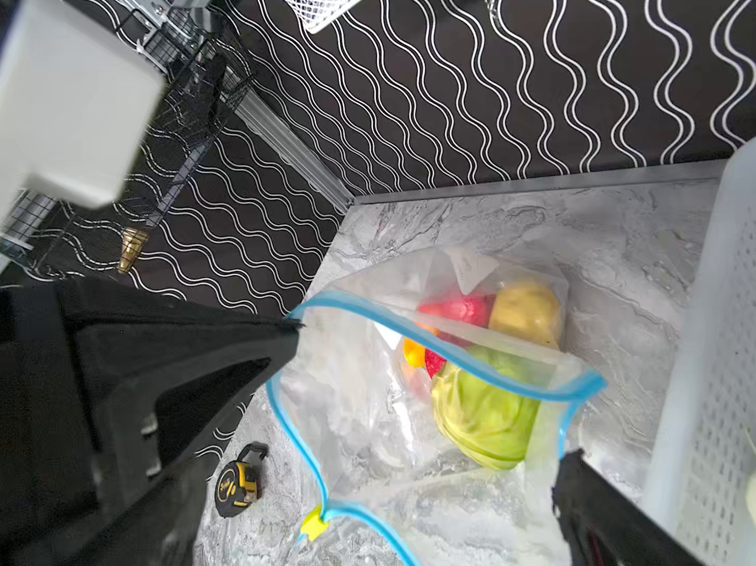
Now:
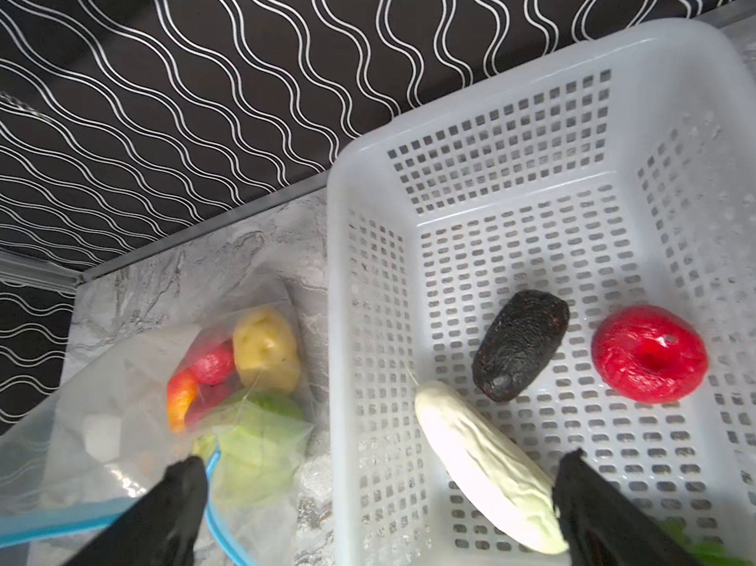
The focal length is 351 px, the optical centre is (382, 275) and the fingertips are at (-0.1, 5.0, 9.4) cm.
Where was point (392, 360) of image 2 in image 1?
[735, 411]
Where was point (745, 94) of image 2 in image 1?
out of view
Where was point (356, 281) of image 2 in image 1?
[731, 292]
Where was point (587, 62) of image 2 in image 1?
out of view
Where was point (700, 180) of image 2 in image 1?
out of view
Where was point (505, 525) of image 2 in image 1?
out of view
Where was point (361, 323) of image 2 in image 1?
[723, 346]
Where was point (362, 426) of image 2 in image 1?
[694, 459]
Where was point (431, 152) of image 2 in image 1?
out of view
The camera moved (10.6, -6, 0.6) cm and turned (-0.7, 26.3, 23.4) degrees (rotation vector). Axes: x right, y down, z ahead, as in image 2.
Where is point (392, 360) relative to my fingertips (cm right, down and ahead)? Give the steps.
Same point in image 1: (735, 411)
Lens distortion: small
With the camera's turn undone = (735, 411) rotated by (0.7, -26.3, -23.4) degrees = (520, 287)
Disparity in x = 520 - 392 = 128 px
Pixels from centre = 520 - 382 = 138 px
Depth = (focal length * move right - pixels from centre * move ahead) / disparity = (351 * 10.6 - 138 * 0.6) / 128 = (3720.6 - 82.8) / 128 = 3637.8 / 128 = 28.4 cm
Right of the camera: about 0.8 cm
Down from the camera: about 6.5 cm
Offset = (right, down, depth) - fingertips = (0.8, 6.5, 28.4) - (-0.1, 5.0, 9.4) = (0.9, 1.5, 19.0) cm
Is that point where the fingertips would close? no
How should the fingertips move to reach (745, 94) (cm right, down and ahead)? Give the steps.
Same point in image 1: out of view, so can't triangulate
Estimated depth: about 18.5 cm
Right of the camera: about 19.2 cm
Down from the camera: about -8.9 cm
Offset = (right, down, depth) - fingertips = (19.2, -8.9, 18.5) - (-0.1, 5.0, 9.4) = (19.3, -13.9, 9.1) cm
Is that point where the fingertips would close? no
